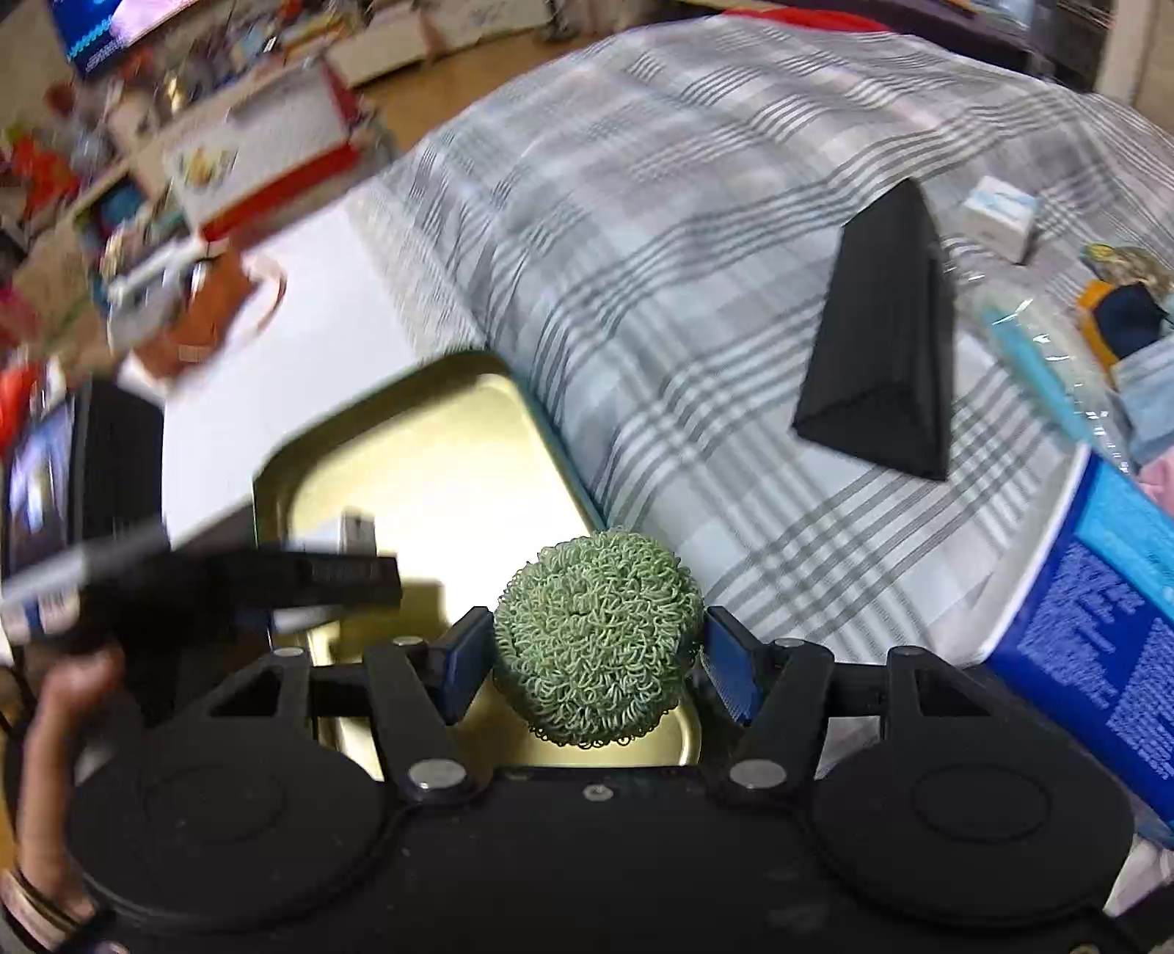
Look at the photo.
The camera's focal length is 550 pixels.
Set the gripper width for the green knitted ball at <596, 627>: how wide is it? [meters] roughly 0.048 m
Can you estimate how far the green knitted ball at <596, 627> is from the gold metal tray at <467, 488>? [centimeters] roughly 22.6 cm
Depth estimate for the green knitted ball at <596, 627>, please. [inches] roughly 4.8 in
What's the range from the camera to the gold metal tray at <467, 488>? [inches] roughly 13.0 in
